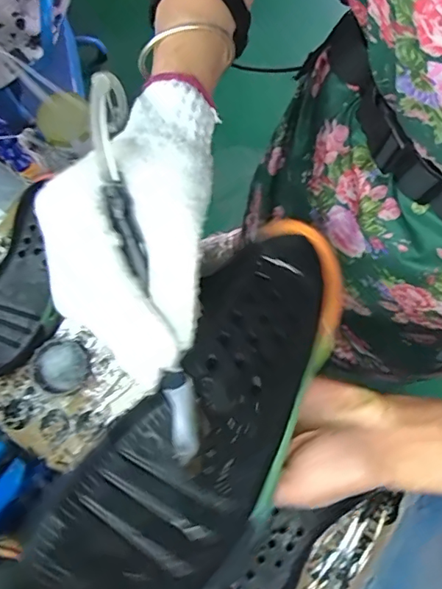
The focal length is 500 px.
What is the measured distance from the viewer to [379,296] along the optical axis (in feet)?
1.344

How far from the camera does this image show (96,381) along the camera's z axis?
1.894ft

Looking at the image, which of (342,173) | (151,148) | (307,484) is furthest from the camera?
(342,173)

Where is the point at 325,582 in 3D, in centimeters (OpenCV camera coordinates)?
(10.9, 30.0, 55.2)

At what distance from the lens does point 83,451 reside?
0.564m

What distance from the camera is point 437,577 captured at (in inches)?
21.95

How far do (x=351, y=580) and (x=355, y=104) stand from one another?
482 millimetres

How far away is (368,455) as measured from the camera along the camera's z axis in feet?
0.986

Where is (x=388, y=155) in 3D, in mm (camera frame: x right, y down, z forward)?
(112, -94, 327)

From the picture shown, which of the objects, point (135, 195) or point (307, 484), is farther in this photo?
point (307, 484)

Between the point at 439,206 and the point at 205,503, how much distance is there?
238 millimetres

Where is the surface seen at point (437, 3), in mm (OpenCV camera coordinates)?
(87, -118, 192)

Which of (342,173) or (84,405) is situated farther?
(84,405)

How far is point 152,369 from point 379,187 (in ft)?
0.685

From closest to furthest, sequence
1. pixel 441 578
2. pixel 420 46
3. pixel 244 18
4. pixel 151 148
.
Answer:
pixel 420 46
pixel 151 148
pixel 244 18
pixel 441 578

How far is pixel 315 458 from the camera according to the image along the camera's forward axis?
0.299 metres

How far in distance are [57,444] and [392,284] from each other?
40.2cm

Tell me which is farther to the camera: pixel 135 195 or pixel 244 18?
pixel 244 18

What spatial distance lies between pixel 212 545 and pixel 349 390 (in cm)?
12.7

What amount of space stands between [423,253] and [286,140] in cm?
24.6

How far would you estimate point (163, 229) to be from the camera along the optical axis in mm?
241

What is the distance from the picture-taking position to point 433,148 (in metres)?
0.271

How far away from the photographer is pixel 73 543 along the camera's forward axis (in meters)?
0.267
